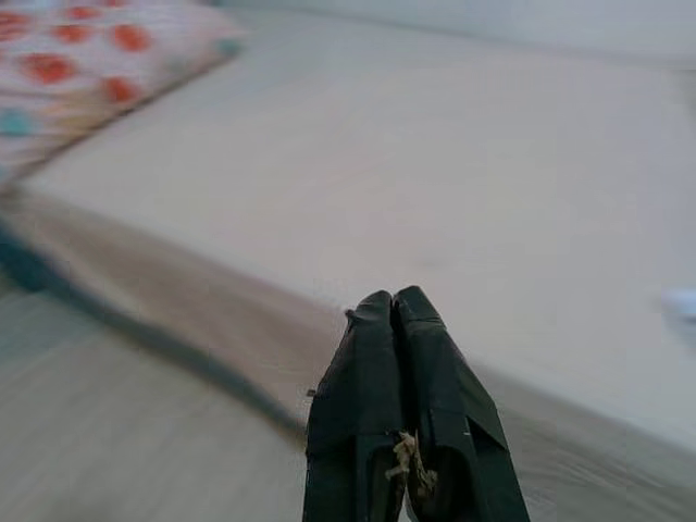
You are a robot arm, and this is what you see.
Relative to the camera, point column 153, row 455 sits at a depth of 82.8 centimetres.
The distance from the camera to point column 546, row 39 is 94.3 centimetres.
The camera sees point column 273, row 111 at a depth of 78.0 centimetres.
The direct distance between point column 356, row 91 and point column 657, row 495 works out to 71.2 centimetres.
